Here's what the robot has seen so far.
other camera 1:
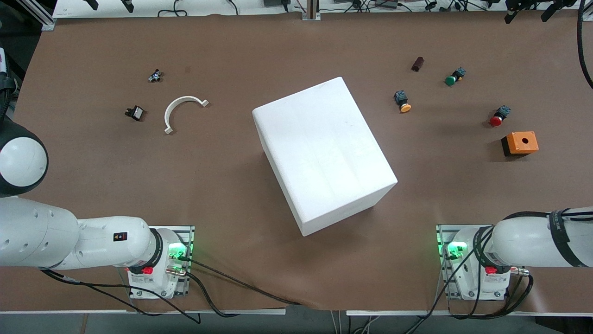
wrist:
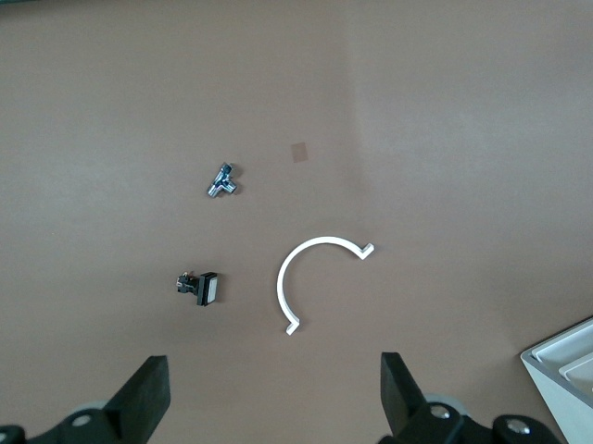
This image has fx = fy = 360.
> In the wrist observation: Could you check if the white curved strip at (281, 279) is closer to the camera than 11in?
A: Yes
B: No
B
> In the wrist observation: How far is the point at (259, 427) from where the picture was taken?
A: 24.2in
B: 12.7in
A
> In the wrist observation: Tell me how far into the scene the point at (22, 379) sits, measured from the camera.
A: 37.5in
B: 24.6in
B
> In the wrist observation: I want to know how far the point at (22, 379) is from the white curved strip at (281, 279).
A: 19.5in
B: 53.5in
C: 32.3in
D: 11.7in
A
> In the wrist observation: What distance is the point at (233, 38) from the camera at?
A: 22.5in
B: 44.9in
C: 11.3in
A
